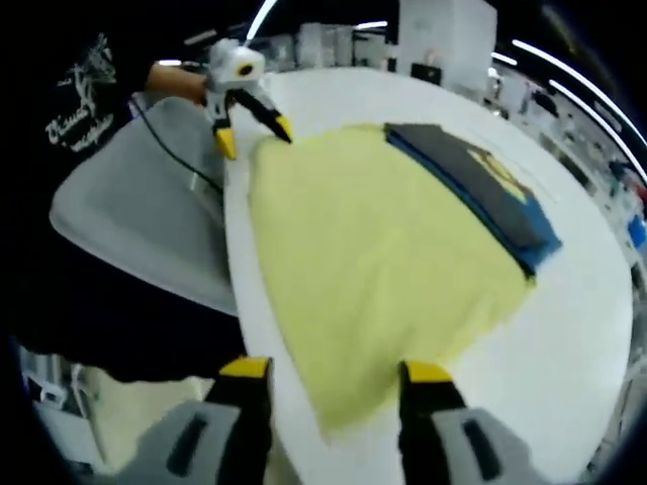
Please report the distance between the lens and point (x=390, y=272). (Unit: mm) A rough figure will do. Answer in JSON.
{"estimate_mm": 165}
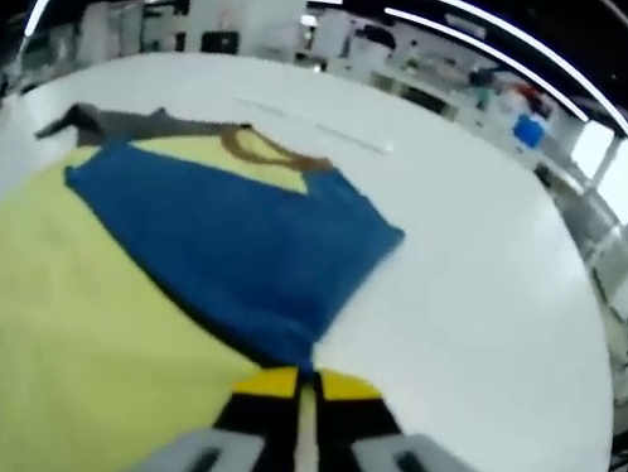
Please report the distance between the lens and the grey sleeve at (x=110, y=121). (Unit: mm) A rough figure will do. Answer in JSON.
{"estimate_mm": 270}
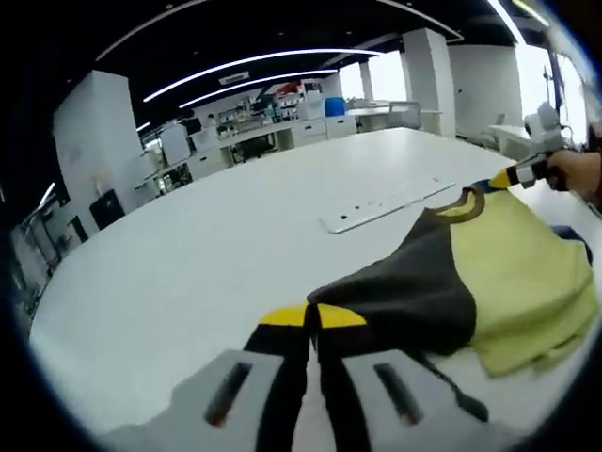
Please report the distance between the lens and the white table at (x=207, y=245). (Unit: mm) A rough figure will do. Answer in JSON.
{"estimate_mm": 311}
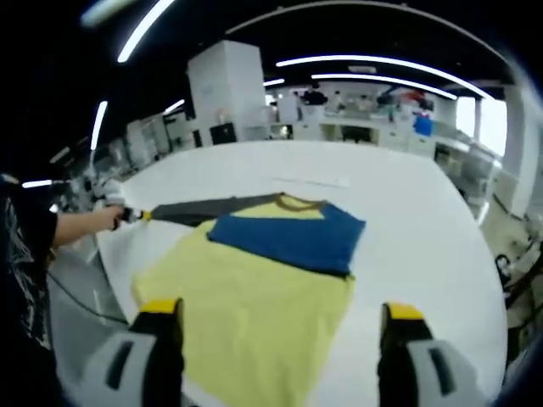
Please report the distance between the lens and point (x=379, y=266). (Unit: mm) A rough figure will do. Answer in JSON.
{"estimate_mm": 257}
